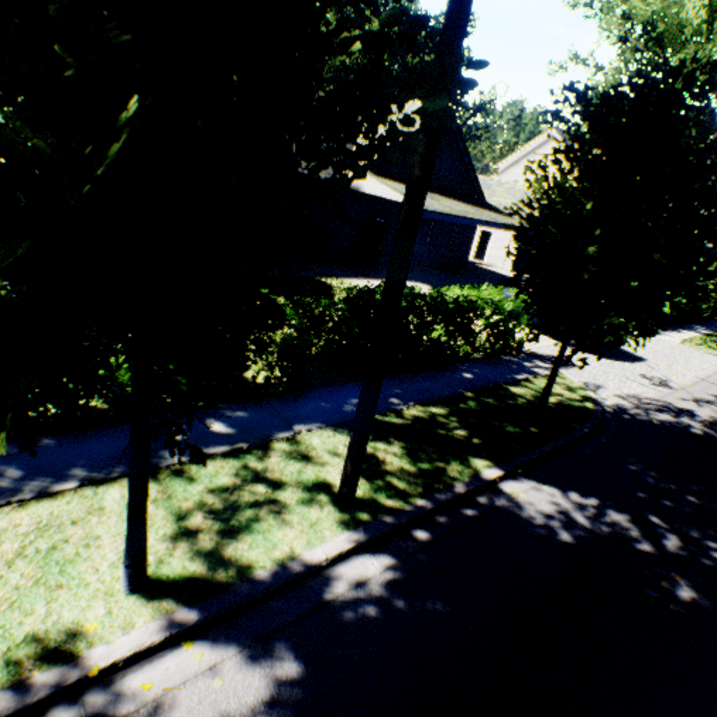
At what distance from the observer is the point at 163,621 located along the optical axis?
402 centimetres

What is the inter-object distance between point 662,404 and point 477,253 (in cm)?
2646

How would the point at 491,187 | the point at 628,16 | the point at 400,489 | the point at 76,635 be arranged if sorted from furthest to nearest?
the point at 491,187 → the point at 628,16 → the point at 400,489 → the point at 76,635

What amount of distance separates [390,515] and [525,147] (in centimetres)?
4847

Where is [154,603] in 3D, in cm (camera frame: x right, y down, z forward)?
(-175, 209, 415)

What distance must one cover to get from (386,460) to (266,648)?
3062 mm

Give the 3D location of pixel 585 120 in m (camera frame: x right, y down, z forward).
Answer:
(3.59, -3.77, 6.72)

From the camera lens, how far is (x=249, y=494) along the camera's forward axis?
557cm

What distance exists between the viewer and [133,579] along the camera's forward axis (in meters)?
4.13

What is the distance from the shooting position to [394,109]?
21785 mm

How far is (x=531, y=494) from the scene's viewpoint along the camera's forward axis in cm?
685

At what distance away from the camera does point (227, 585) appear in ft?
14.6

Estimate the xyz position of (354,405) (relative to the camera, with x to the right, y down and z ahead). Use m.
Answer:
(-0.04, 0.80, 8.10)

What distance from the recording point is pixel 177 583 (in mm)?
4359

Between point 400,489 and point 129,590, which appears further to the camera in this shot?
point 400,489

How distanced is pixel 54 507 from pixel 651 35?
25071mm

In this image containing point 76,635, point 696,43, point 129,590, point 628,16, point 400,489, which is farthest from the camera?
point 696,43

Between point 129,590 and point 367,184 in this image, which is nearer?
point 129,590

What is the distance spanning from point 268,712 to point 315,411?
4.38 metres

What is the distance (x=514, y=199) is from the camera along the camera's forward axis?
2967cm

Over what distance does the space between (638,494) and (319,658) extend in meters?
5.96

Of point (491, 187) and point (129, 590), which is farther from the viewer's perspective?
point (491, 187)

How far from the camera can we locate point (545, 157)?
7.81 m
